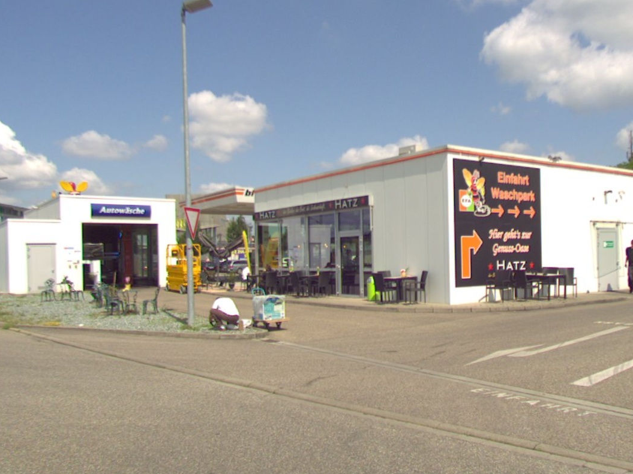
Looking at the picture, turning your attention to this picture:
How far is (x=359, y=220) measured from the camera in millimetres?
19919

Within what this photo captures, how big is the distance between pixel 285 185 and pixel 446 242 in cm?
938

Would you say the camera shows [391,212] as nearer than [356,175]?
Yes

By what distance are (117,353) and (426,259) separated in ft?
30.8

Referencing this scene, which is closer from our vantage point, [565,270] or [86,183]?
[565,270]

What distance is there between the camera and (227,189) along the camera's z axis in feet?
116

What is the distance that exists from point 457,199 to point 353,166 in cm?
484

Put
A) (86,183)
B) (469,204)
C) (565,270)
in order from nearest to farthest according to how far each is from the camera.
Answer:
1. (469,204)
2. (565,270)
3. (86,183)

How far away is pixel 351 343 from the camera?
449 inches

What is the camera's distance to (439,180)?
1682 centimetres

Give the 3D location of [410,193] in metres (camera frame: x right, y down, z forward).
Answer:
(2.86, -1.27, 17.90)

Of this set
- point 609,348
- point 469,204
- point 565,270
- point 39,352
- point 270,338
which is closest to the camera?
point 609,348

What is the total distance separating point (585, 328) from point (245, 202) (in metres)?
25.8

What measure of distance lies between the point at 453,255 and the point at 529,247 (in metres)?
3.37

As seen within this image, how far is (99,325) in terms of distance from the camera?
50.0 feet

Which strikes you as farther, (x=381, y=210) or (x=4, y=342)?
(x=381, y=210)

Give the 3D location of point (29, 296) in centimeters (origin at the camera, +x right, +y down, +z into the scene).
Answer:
(-1206, 246, 2671)

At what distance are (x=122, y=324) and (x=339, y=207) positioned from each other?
8.36 metres

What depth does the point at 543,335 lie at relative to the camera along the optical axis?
11071 mm

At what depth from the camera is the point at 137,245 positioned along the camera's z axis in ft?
126

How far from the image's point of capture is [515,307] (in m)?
15.7

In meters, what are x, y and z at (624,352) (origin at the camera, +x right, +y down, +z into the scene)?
(4.64, 1.69, 8.56)

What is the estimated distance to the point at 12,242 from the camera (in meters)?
28.1
